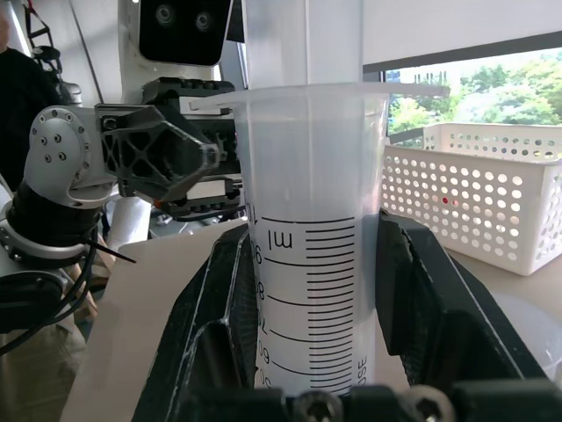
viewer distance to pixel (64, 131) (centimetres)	21
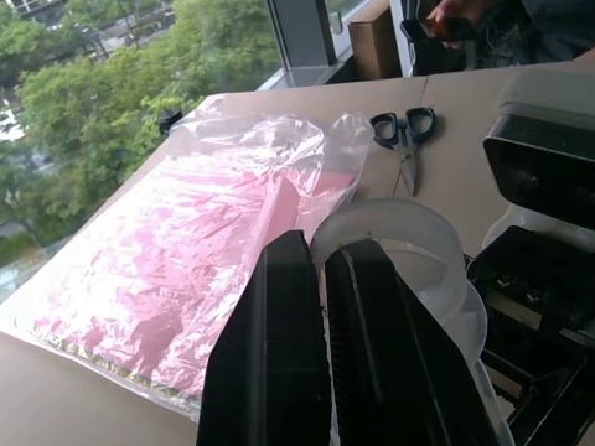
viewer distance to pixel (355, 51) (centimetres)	118
